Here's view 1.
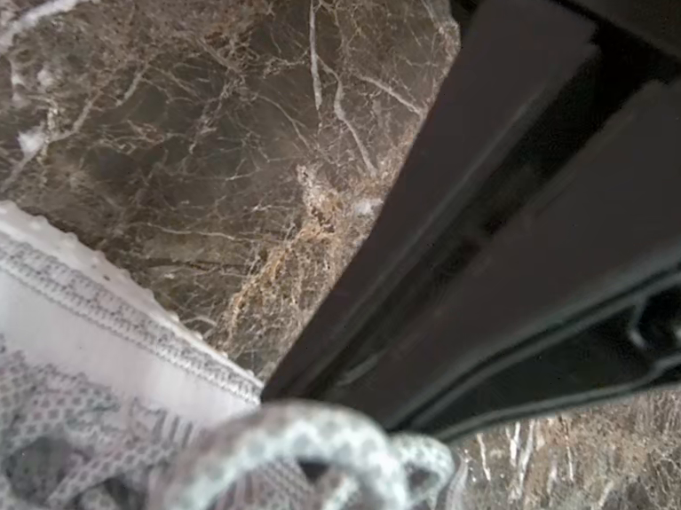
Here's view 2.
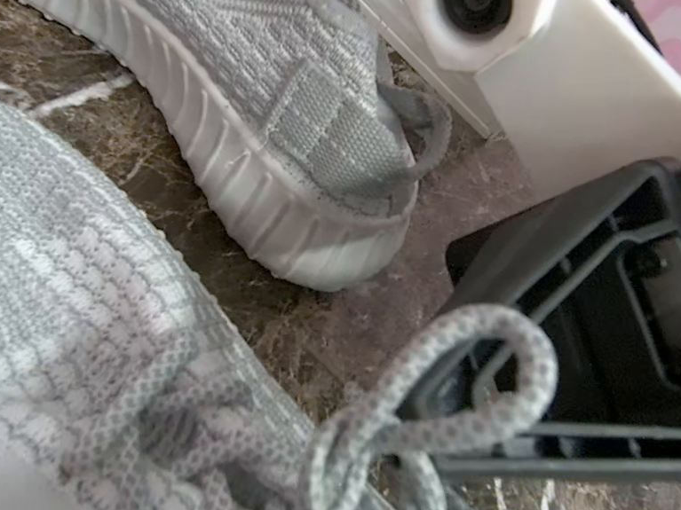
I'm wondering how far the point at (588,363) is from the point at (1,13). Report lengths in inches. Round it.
8 in

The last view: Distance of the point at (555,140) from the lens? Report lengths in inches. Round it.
6 in

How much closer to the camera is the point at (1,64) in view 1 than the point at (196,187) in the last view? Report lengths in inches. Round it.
2 in

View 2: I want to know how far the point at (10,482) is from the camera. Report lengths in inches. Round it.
4 in

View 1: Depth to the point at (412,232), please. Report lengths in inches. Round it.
4 in

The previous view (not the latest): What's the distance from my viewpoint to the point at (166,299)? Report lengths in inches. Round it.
7 in

